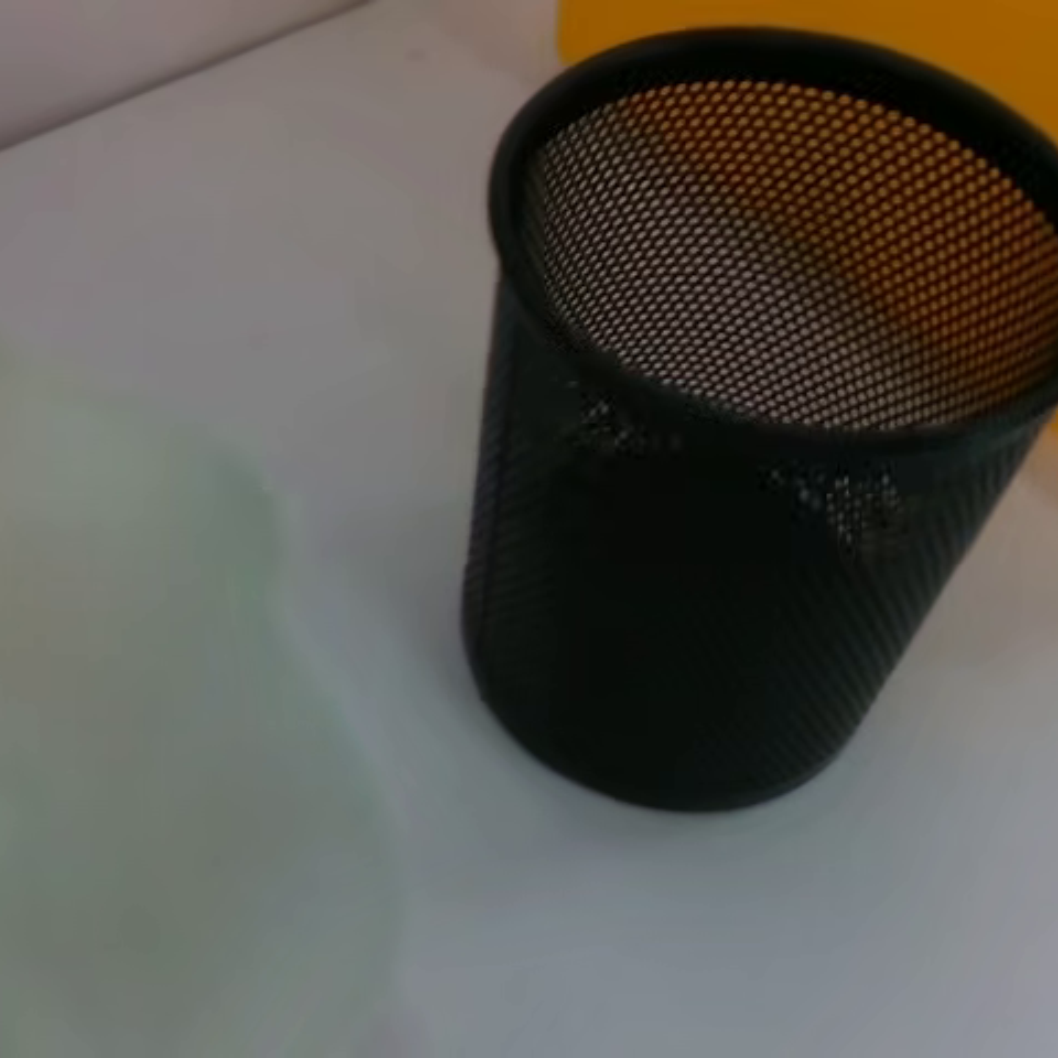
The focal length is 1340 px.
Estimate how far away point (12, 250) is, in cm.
30.6
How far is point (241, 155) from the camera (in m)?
0.332
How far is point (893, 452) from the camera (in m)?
0.158
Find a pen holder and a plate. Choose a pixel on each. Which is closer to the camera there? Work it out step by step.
Pen holder: pixel (785, 441), depth ≈ 15.7 cm
Plate: pixel (34, 726), depth ≈ 23.6 cm
Depths: 15.7 < 23.6
Closer to the camera: pen holder
